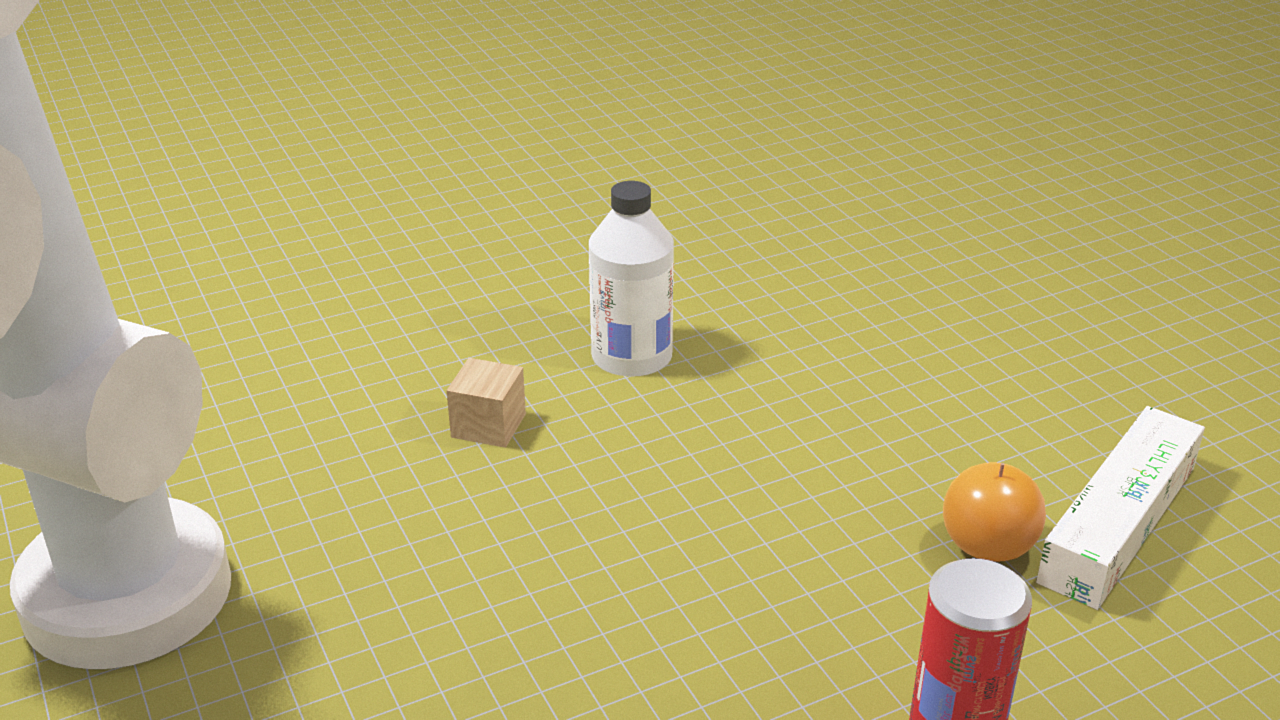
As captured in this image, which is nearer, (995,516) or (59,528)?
(59,528)

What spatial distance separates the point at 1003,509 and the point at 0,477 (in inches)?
27.53

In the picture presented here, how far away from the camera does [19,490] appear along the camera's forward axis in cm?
104.4

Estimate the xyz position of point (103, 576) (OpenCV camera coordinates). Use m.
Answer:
(-0.325, 0.131, 0.894)

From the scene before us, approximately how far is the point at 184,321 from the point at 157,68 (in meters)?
0.533

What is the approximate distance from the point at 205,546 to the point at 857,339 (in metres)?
0.538

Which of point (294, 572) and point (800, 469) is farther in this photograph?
point (800, 469)

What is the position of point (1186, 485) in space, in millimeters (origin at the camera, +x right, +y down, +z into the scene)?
(387, 89, 1046)

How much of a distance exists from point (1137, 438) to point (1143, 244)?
0.349 meters

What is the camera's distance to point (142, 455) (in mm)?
849

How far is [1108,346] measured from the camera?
1.189 meters

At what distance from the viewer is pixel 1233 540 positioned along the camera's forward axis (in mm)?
999

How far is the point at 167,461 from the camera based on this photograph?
87.2 cm

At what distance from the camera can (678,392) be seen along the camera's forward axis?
1.139 m

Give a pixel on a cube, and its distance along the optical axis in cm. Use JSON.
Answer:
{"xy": [486, 402], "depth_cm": 106.4}

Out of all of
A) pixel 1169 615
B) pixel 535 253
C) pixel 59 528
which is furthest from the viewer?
pixel 535 253

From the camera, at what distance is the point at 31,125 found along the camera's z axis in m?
0.734

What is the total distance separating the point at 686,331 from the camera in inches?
47.56
